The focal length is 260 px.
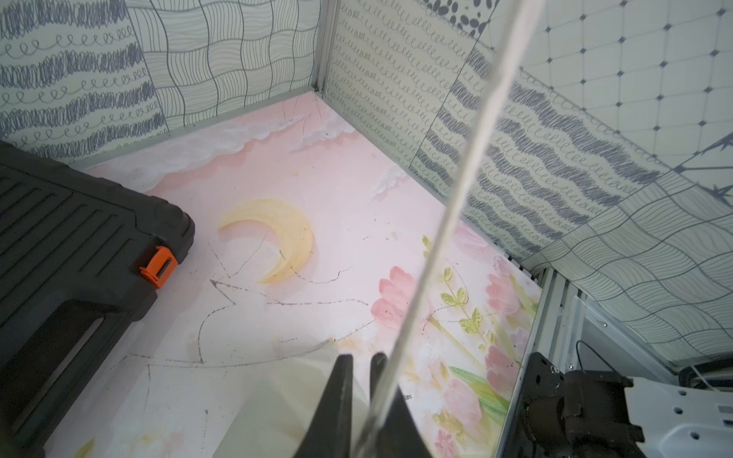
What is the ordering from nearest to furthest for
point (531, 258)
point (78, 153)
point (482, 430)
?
1. point (482, 430)
2. point (78, 153)
3. point (531, 258)

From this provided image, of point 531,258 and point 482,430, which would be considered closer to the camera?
point 482,430

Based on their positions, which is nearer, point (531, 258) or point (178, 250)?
point (178, 250)

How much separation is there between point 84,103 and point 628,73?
795 mm

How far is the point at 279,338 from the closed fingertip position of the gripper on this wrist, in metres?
0.300

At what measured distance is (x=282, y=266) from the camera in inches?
16.13

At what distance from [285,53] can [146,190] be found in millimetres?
408

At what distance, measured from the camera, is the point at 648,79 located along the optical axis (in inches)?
14.10

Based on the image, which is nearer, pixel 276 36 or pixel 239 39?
pixel 239 39

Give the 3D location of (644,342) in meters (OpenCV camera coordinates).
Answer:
(0.593, 0.236, 0.538)

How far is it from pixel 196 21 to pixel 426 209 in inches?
20.67

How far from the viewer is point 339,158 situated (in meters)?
0.579

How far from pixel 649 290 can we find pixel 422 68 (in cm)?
60.3

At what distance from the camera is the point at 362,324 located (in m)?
0.398

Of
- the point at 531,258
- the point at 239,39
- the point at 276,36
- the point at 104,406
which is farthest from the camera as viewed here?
the point at 531,258

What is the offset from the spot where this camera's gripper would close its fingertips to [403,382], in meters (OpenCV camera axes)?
(0.060, 0.165, 0.275)

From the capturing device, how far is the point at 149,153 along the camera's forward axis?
1.465ft

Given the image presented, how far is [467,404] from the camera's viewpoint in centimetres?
37.8

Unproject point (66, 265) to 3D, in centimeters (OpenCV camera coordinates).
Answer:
(-30.4, 4.1, 26.4)

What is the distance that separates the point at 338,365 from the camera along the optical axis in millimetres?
86

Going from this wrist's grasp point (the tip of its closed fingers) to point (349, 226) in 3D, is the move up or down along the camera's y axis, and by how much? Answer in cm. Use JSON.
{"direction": "up", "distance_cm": 4.4}

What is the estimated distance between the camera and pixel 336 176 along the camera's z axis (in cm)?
54.8

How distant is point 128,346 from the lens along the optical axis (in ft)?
0.998

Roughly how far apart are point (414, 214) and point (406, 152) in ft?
0.669

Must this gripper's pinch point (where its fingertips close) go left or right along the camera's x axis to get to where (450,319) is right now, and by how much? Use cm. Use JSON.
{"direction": "right", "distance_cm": 15.3}

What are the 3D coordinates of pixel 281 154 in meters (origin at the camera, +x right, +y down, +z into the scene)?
(-0.166, -0.135, 0.536)

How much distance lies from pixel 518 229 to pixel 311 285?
0.485 m
